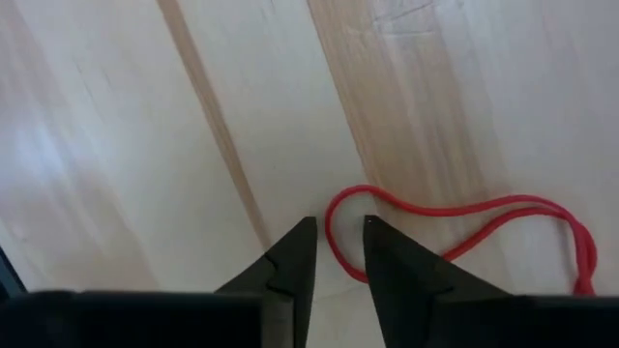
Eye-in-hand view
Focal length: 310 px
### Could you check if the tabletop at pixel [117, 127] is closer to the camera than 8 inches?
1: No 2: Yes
2

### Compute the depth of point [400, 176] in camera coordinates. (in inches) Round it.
4 inches

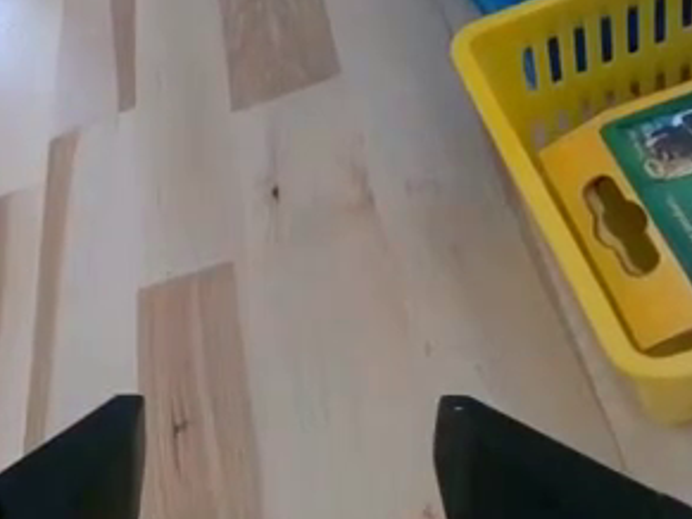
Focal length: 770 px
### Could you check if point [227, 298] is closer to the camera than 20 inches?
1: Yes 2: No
1

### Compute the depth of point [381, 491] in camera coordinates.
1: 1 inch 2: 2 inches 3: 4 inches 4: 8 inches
4

